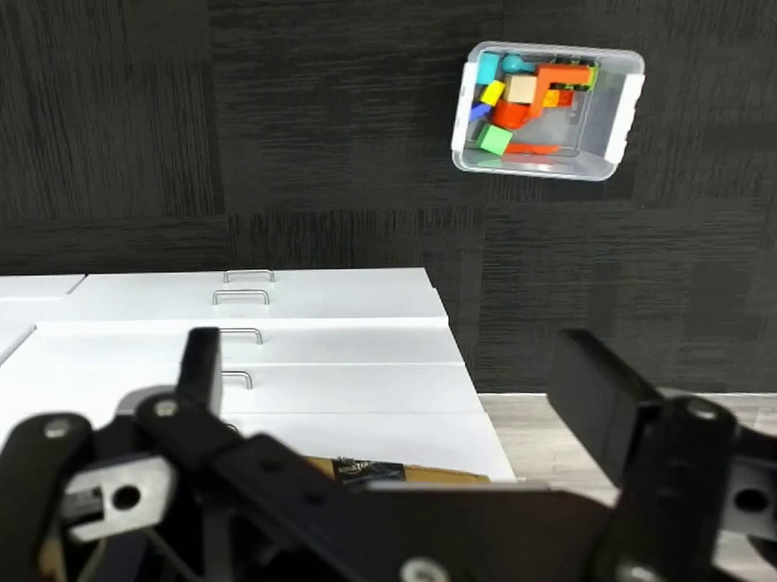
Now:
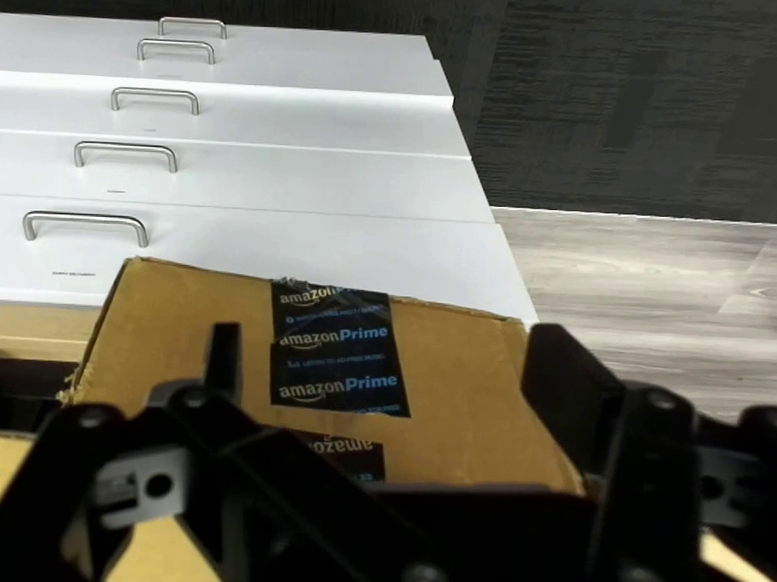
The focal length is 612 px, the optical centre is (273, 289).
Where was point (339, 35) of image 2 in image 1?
[358, 272]
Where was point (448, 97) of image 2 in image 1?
[443, 317]
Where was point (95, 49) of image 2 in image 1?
[180, 298]
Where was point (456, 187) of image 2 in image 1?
[454, 386]
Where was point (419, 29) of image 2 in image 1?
[420, 261]
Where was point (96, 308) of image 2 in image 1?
hidden
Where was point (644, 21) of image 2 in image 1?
[595, 243]
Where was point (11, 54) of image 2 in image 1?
[120, 307]
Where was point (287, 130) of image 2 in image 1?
[327, 351]
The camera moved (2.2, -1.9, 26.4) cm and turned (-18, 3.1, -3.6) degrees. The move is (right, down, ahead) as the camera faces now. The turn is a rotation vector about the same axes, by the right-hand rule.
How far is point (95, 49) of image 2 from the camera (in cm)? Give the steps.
Same point in image 1: (180, 298)
Lens distortion: small
With the camera's turn undone = (180, 298) rotated by (18, -3.1, 3.6) degrees = (146, 92)
Shift in x = 146 - 95 = 51 px
Pixels from centre = 146 - 273 = -127 px
Depth = (focal length × move right - pixels from centre × move ahead) / shift = (612 × 2.2 - (-127) × 26.4) / 51 = (1346.4 - (-3352.8)) / 51 = 4699.2 / 51 = 92.1 cm
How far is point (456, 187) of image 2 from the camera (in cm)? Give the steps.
Same point in image 1: (454, 386)
Lens distortion: small
With the camera's turn undone = (454, 386) rotated by (18, -3.1, 3.6) degrees = (418, 202)
Shift in x = 418 - 456 = -38 px
Pixels from centre = 418 - 273 = 145 px
Depth = (focal length × move right - pixels from centre × move ahead) / shift = (612 × 2.2 - 145 × 26.4) / (-38) = (1346.4 - 3828) / (-38) = -2481.6 / (-38) = 65.3 cm
